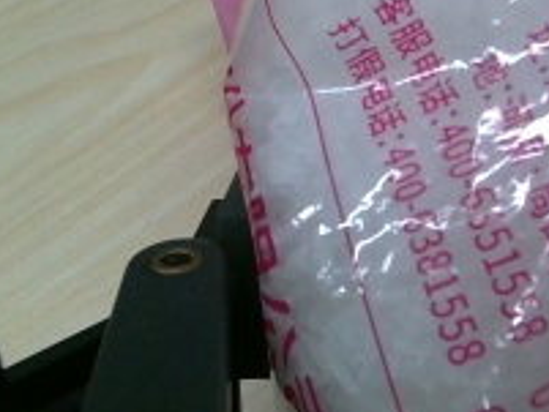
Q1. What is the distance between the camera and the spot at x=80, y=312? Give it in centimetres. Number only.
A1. 14.3

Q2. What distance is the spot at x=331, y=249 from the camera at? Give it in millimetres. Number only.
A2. 77

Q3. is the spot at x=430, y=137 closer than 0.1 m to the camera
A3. yes

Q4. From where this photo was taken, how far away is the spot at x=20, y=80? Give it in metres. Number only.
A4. 0.188

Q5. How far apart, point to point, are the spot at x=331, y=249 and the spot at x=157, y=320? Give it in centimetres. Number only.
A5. 2.3

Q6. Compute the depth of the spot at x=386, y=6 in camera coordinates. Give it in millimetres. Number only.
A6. 81

